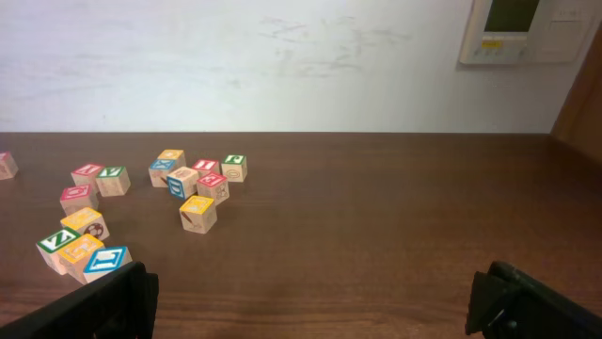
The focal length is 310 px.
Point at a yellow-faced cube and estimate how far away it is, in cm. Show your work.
Location: (198, 210)
Edge pixels: (198, 196), (198, 232)
Size in the image = 232 - 196 = 36 px
Actual size: about 4.3 cm
Distance = focal length * actual size / size in the image = 310 * 4.3 / 36 = 37.0 cm
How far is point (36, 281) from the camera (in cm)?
29.7
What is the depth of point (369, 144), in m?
0.590
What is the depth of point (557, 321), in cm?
6.5
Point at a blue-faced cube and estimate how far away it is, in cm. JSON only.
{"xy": [109, 258], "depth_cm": 28.7}
